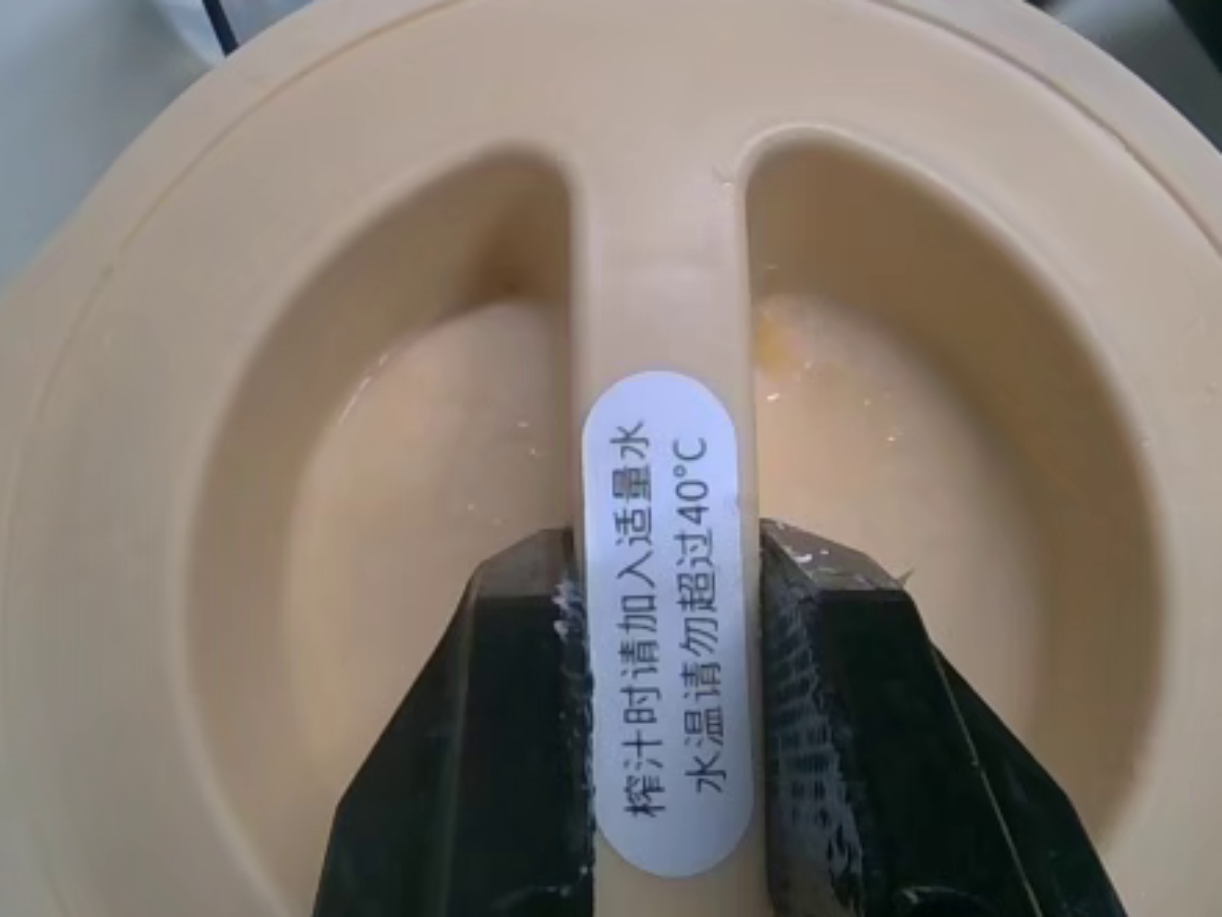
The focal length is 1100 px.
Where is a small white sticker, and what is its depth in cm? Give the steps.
Position in the image: (658, 436)
Endpoints: (656, 372), (677, 875)
Apparent size = √((677 - 656)² + (875 - 372)²) = 503 px
Physical size ≈ 4.2 cm
Distance = focal length × physical size / apparent size = 1100 × 4.2 / 503 = 9.2 cm
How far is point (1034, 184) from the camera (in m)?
0.11
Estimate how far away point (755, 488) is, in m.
0.09
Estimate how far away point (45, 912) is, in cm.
9.4
